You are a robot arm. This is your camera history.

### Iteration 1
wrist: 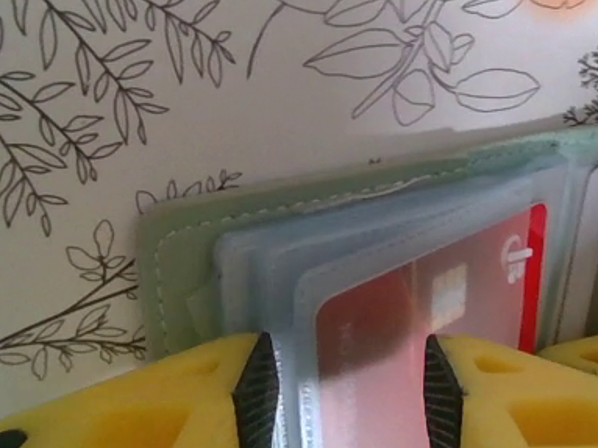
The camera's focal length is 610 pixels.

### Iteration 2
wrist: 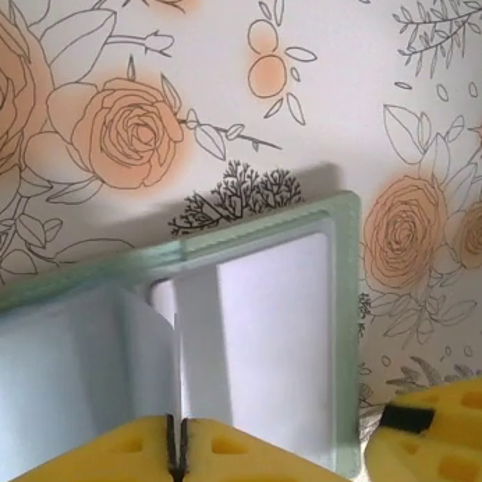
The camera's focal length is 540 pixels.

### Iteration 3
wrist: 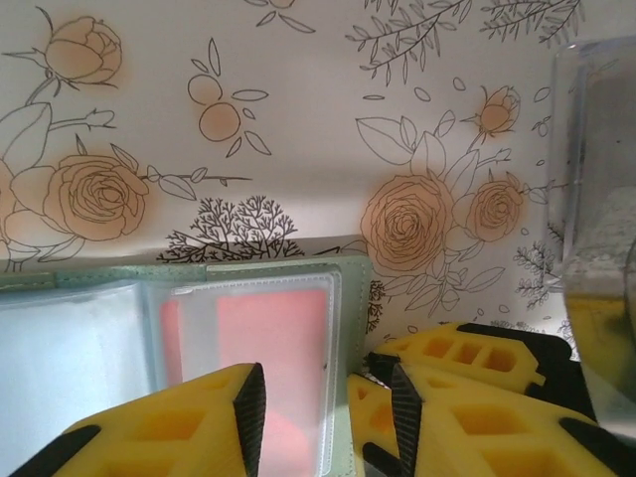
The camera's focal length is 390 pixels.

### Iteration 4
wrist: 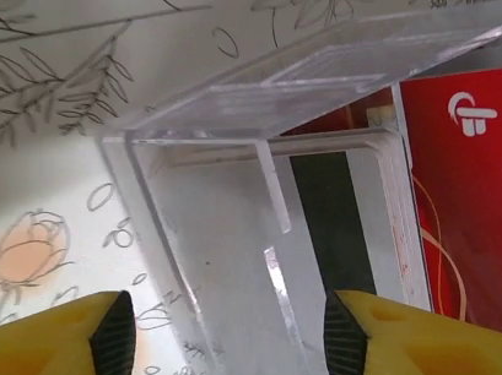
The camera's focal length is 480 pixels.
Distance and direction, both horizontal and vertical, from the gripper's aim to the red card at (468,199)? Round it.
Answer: Right 6 cm / up 1 cm
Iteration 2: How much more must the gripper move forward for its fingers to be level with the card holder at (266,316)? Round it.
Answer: 6 cm
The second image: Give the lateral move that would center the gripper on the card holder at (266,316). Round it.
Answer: Right 3 cm
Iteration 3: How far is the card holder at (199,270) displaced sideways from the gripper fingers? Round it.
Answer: Left 4 cm
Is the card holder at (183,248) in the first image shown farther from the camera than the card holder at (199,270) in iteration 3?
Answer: No
